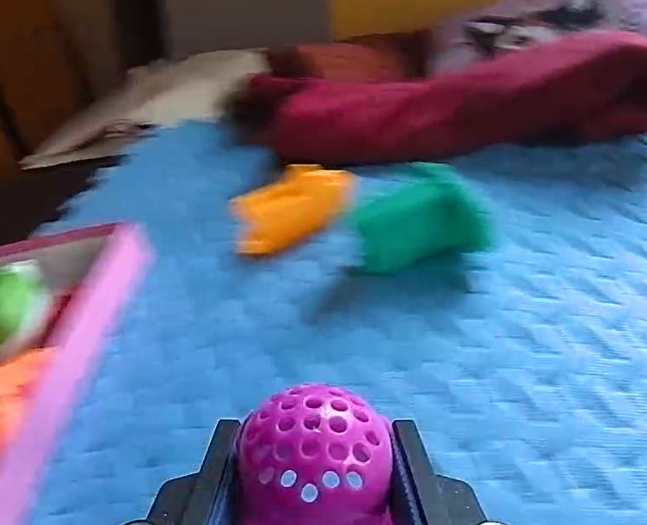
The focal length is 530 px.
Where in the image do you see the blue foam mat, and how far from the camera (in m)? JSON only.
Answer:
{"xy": [585, 382], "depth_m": 0.189}

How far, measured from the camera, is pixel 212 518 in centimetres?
8.3

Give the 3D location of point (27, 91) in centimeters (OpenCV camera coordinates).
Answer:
(-80.0, -47.9, 122.7)

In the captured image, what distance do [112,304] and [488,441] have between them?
8.29 inches

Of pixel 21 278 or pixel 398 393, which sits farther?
pixel 21 278

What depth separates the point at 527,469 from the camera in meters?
0.166

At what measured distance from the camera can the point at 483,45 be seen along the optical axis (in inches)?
27.08

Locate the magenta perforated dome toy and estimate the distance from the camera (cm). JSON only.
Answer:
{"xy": [314, 498], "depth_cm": 8.8}

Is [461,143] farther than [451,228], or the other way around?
[461,143]

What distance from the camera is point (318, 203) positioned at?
0.997ft

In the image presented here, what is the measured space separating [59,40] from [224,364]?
4.881 ft

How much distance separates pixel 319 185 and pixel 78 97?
1.407m

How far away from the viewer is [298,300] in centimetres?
26.5

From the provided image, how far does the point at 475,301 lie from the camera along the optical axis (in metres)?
0.238

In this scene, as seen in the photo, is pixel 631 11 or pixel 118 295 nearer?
pixel 118 295

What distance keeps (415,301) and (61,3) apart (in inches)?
61.31

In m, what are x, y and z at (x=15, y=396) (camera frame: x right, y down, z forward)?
(-0.150, 0.063, 0.220)

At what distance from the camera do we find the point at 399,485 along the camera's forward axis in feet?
0.306

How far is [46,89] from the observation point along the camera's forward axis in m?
1.292
